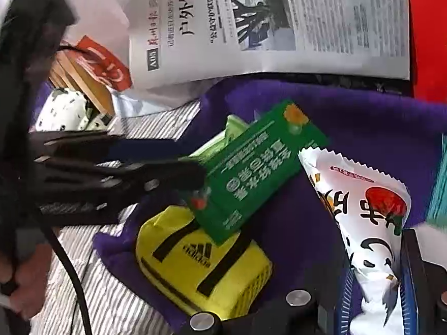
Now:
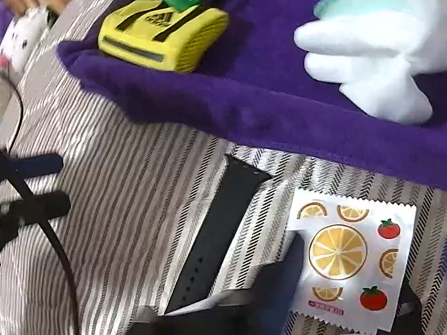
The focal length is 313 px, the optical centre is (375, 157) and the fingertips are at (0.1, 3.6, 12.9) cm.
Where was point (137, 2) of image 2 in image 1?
[170, 210]
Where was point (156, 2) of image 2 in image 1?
[191, 214]
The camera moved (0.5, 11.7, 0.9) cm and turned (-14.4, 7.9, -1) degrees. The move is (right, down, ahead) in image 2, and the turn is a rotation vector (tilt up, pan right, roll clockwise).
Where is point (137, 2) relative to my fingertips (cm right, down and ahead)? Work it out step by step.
In image 1: (170, 210)
Lens distortion: too large to triangulate
Estimated depth ≈ 17.7 cm
Right of the camera ≈ -19.6 cm
Down from the camera ≈ -12.7 cm
Offset = (right, down, depth) - fingertips = (-19.6, -12.7, 17.7) - (0.1, 3.6, 12.9) = (-19.7, -16.3, 4.8) cm
If I closed now, would that point be between the fingertips? no
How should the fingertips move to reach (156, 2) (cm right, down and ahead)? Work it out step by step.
In image 1: (191, 214)
Lens distortion: too large to triangulate
Estimated depth ≈ 18.6 cm
Right of the camera ≈ -17.9 cm
Down from the camera ≈ -12.7 cm
Offset = (right, down, depth) - fingertips = (-17.9, -12.7, 18.6) - (0.1, 3.6, 12.9) = (-18.0, -16.3, 5.7) cm
If I closed now, would that point be between the fingertips? no
